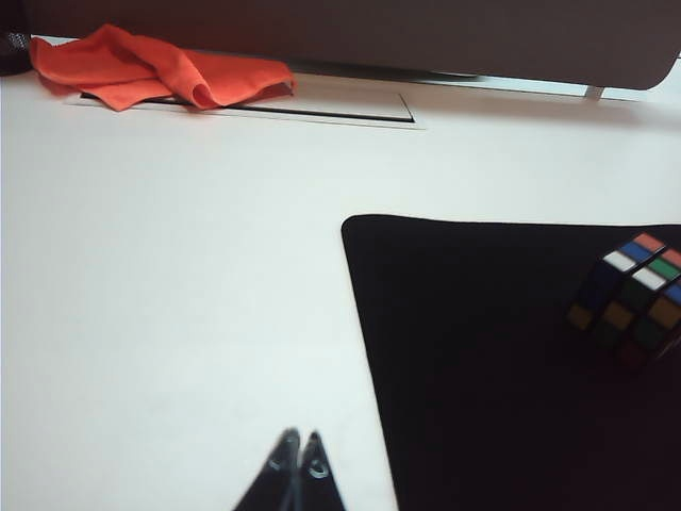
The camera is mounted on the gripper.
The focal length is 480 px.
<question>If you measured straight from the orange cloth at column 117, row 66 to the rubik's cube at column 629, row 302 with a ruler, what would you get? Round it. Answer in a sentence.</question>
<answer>The segment joining the orange cloth at column 117, row 66 and the rubik's cube at column 629, row 302 has a length of 57 cm.</answer>
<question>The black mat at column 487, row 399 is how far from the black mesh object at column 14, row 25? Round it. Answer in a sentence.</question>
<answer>In the real scene, the black mesh object at column 14, row 25 and the black mat at column 487, row 399 are separated by 61 cm, point to point.</answer>
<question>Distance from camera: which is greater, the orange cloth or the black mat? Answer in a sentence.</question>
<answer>Of the pair the orange cloth and the black mat, the one farther out is the orange cloth.</answer>
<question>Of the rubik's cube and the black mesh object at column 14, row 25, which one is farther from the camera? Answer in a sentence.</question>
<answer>Of the black mesh object at column 14, row 25 and the rubik's cube, the one sitting further away is the black mesh object.</answer>
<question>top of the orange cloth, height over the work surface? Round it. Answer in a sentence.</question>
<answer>The top of the orange cloth is 4 cm above the work surface.</answer>
